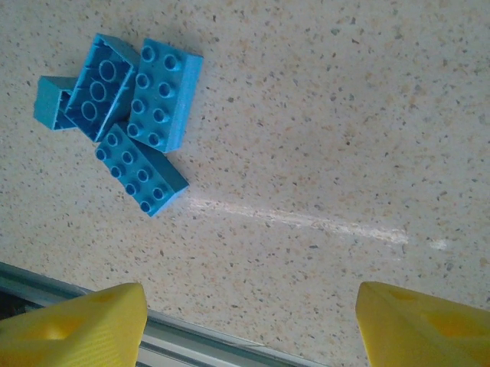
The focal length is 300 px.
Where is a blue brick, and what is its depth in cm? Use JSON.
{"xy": [167, 76], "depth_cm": 17.9}
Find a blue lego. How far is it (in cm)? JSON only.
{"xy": [99, 102], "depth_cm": 20.3}
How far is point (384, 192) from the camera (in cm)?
17.6
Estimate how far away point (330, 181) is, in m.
0.185
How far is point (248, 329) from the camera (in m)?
0.241
